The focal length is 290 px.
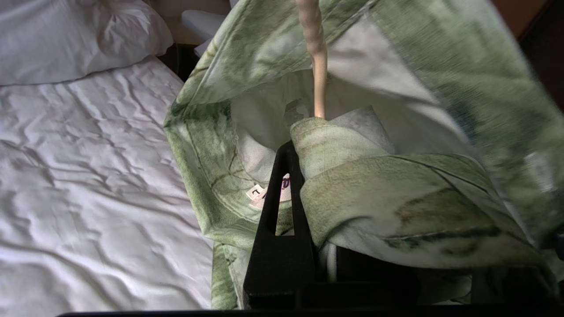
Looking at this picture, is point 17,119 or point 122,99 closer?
point 17,119

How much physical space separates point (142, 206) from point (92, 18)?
1.968ft

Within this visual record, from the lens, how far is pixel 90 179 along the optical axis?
1.668 ft

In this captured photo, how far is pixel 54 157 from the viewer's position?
52.3 cm

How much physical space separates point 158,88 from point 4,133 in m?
0.394

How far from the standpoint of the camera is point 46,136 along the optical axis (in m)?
0.558

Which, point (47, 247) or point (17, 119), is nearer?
point (47, 247)

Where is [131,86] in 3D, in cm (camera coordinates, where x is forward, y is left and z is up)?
(81.6, 43.4, 21.8)

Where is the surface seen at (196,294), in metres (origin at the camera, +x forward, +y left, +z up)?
(0.408, 0.124, -0.194)

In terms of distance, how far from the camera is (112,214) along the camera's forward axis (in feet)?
1.524

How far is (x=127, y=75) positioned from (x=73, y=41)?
0.164 m

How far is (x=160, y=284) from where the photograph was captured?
0.406 m

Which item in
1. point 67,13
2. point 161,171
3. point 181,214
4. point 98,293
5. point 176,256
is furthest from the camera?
point 67,13

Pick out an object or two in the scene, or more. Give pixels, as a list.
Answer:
- small white neck tag [255, 192]

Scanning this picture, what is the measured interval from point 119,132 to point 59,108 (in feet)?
0.492

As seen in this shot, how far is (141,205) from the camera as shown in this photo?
497 mm

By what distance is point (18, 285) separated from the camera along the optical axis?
1.138ft

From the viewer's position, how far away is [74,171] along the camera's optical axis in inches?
20.17
